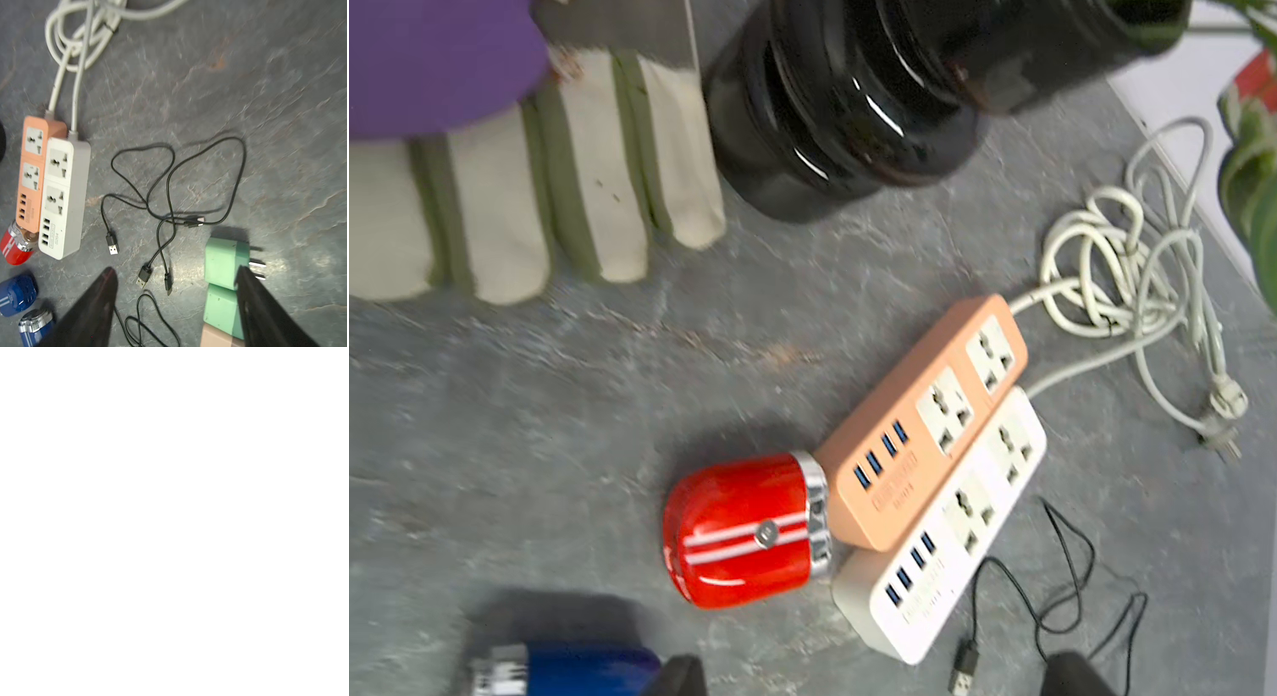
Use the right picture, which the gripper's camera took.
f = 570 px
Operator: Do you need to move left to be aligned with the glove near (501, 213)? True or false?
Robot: True.
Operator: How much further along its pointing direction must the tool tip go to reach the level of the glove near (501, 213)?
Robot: 5.5in.
